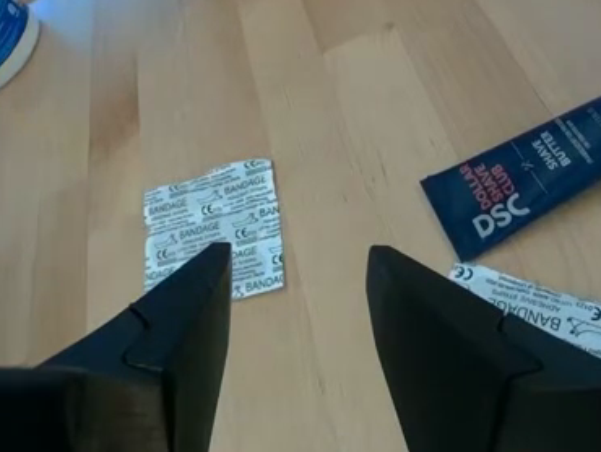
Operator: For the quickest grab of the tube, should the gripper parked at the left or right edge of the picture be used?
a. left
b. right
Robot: b
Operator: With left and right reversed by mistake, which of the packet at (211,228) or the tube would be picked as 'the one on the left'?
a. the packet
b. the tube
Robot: b
